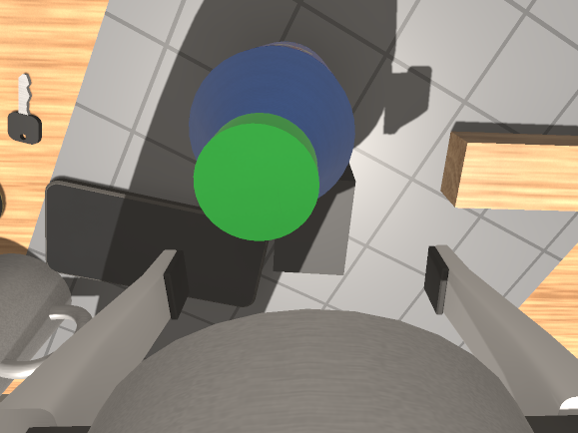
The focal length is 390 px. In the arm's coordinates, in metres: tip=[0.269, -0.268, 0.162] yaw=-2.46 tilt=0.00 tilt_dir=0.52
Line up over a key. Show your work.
Key: pixel (23, 116)
Spot straight below the gripper: (305, 186)
Error right in the image ~ -0.177 m
Error up in the image ~ 0.036 m
Image right, in the arm's axes = (cos(yaw), sin(yaw)) = (cos(-2.46), sin(-2.46)) = (-0.777, -0.630)
Image up, in the arm's axes = (-sin(yaw), cos(yaw)) = (0.630, -0.777)
Move = error right * image right + error up * image up = -0.177 * (-0.777, -0.630) + 0.036 * (0.630, -0.777) = (0.160, 0.084) m
Goal = tip + move = (0.269, -0.268) + (0.160, 0.084) = (0.429, -0.184) m
Length of the move = sqrt(0.160**2 + 0.084**2) = 0.181 m
Lined up before moving (within 0.02 m)? 0.181 >= 0.02, so no
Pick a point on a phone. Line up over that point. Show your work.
Phone: pixel (138, 234)
Spot straight below the gripper: (305, 186)
Error right in the image ~ -0.117 m
Error up in the image ~ -0.048 m
Image right, in the arm's axes = (cos(yaw), sin(yaw)) = (cos(-2.46), sin(-2.46)) = (-0.777, -0.630)
Image up, in the arm's axes = (-sin(yaw), cos(yaw)) = (0.630, -0.777)
Move = error right * image right + error up * image up = -0.117 * (-0.777, -0.630) + (-0.048) * (0.630, -0.777) = (0.061, 0.111) m
Goal = tip + move = (0.269, -0.268) + (0.061, 0.111) = (0.330, -0.157) m
Length of the move = sqrt(0.061**2 + 0.111**2) = 0.127 m
Lined up before moving (within 0.02 m)? 0.127 >= 0.02, so no
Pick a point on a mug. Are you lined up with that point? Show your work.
Mug: pixel (24, 316)
Spot straight below the gripper: (305, 186)
Error right in the image ~ -0.185 m
Error up in the image ~ -0.087 m
Image right, in the arm's axes = (cos(yaw), sin(yaw)) = (cos(-2.46), sin(-2.46)) = (-0.777, -0.630)
Image up, in the arm's axes = (-sin(yaw), cos(yaw)) = (0.630, -0.777)
Move = error right * image right + error up * image up = -0.185 * (-0.777, -0.630) + (-0.087) * (0.630, -0.777) = (0.089, 0.184) m
Goal = tip + move = (0.269, -0.268) + (0.089, 0.184) = (0.358, -0.084) m
Length of the move = sqrt(0.089**2 + 0.184**2) = 0.204 m
Lined up (within 0.02 m)? 0.204 >= 0.02, so no
